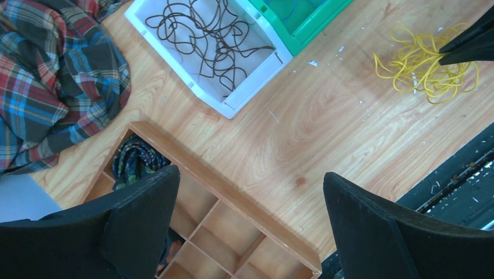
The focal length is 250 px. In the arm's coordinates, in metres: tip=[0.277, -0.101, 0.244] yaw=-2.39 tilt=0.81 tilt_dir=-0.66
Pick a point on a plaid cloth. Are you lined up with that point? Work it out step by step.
Plaid cloth: pixel (66, 75)
Spot straight below the gripper: (278, 142)
Error right in the picture ≈ -0.337 m
Error up in the picture ≈ 0.101 m
Picture right, in the arm's axes = (cos(yaw), sin(yaw)) = (cos(-2.39), sin(-2.39)) = (-0.731, -0.683)
Picture up, in the arm's axes = (-sin(yaw), cos(yaw)) = (0.683, -0.731)
Move = error right × picture right + error up × picture up = -0.337 × (-0.731, -0.683) + 0.101 × (0.683, -0.731) = (0.315, 0.156) m
New position = tip + move = (0.277, -0.101) + (0.315, 0.156) = (0.592, 0.055) m
Length of the move = √(0.315² + 0.156²) = 0.352 m
Lined up (within 0.02 m)? 0.352 ≥ 0.02, so no
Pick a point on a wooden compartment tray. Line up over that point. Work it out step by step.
Wooden compartment tray: pixel (239, 246)
Spot straight below the gripper: (278, 142)
Error right in the picture ≈ -0.059 m
Error up in the picture ≈ -0.170 m
Picture right, in the arm's axes = (cos(yaw), sin(yaw)) = (cos(-2.39), sin(-2.39)) = (-0.731, -0.683)
Picture up, in the arm's axes = (-sin(yaw), cos(yaw)) = (0.683, -0.731)
Move = error right × picture right + error up × picture up = -0.059 × (-0.731, -0.683) + (-0.170) × (0.683, -0.731) = (-0.073, 0.165) m
New position = tip + move = (0.277, -0.101) + (-0.073, 0.165) = (0.204, 0.064) m
Length of the move = √((-0.073)² + 0.165²) = 0.180 m
Lined up before the move (within 0.02 m)? 0.180 ≥ 0.02, so no
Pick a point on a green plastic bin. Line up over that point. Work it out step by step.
Green plastic bin: pixel (304, 30)
Spot straight below the gripper: (278, 142)
Error right in the picture ≈ 0.033 m
Error up in the picture ≈ 0.145 m
Picture right, in the arm's axes = (cos(yaw), sin(yaw)) = (cos(-2.39), sin(-2.39)) = (-0.731, -0.683)
Picture up, in the arm's axes = (-sin(yaw), cos(yaw)) = (0.683, -0.731)
Move = error right × picture right + error up × picture up = 0.033 × (-0.731, -0.683) + 0.145 × (0.683, -0.731) = (0.075, -0.129) m
New position = tip + move = (0.277, -0.101) + (0.075, -0.129) = (0.352, -0.230) m
Length of the move = √(0.075² + (-0.129)²) = 0.149 m
Lined up before the move (within 0.02 m)? 0.149 ≥ 0.02, so no
